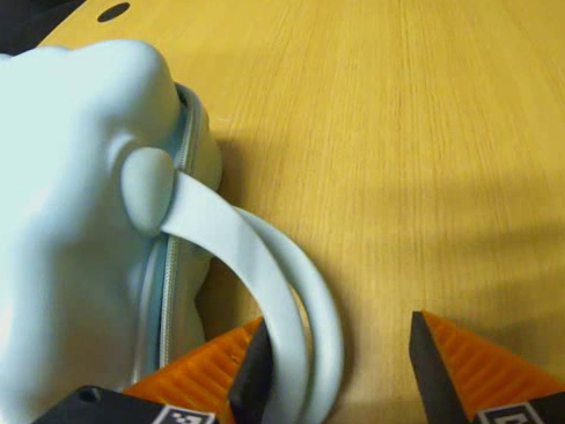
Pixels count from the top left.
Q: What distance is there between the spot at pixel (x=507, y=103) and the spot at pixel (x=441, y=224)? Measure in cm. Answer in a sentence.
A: The direct distance between the spot at pixel (x=507, y=103) and the spot at pixel (x=441, y=224) works out to 11.8cm.
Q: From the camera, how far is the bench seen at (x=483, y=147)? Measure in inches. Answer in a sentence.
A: The camera is separated from the bench seen at (x=483, y=147) by 7.8in.
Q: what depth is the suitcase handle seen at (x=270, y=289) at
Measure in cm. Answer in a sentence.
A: The suitcase handle seen at (x=270, y=289) has a depth from the camera of 13.6cm.
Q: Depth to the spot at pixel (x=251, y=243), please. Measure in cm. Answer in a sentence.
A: The camera is separated from the spot at pixel (x=251, y=243) by 13.9cm.
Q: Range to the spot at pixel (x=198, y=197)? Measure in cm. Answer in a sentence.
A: From where the picture was taken, the spot at pixel (x=198, y=197) is about 14.4cm away.
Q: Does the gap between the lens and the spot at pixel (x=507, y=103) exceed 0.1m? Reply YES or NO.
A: YES
